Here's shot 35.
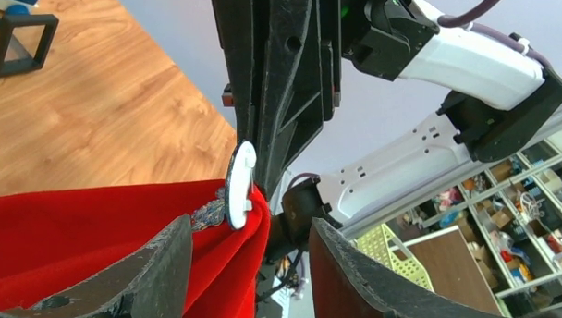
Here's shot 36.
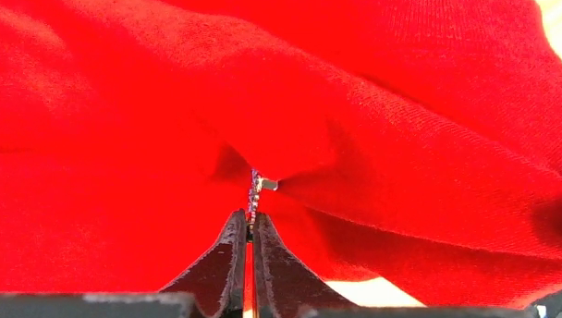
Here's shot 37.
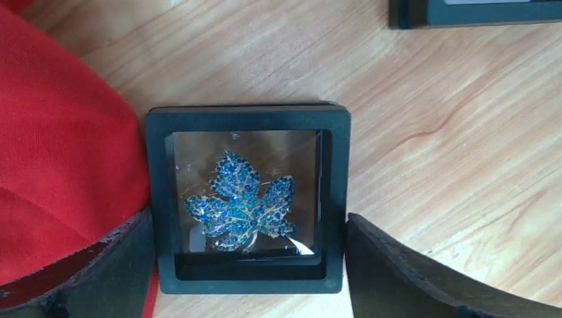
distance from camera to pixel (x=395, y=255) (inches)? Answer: about 4.1 inches
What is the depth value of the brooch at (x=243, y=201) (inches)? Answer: about 5.7 inches
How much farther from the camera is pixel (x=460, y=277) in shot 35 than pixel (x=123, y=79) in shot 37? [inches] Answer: 123.7 inches
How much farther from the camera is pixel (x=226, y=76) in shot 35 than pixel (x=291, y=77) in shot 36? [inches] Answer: 28.9 inches
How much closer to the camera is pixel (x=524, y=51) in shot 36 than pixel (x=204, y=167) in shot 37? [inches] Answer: 1.8 inches
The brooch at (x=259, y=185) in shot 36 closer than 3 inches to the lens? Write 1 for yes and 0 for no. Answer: 0
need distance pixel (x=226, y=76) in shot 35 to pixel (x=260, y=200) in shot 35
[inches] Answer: about 26.9 inches
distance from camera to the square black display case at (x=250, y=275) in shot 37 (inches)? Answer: about 5.8 inches
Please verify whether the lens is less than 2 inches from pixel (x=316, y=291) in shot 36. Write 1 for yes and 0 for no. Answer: 0
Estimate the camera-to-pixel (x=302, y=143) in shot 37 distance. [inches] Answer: about 5.9 inches
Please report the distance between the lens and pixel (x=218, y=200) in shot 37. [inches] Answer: about 5.7 inches
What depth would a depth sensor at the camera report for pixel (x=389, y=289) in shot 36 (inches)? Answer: about 9.4 inches
